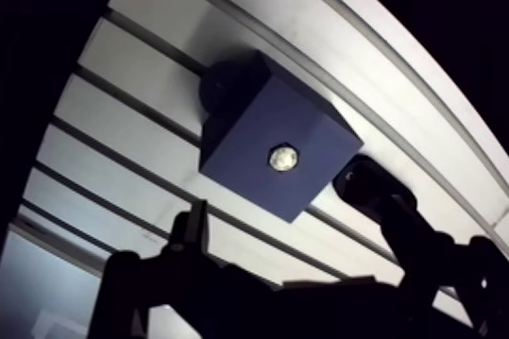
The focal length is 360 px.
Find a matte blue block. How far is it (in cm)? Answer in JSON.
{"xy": [269, 113], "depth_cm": 20.4}
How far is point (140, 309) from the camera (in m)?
0.103
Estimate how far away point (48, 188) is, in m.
0.306
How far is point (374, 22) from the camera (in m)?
0.245
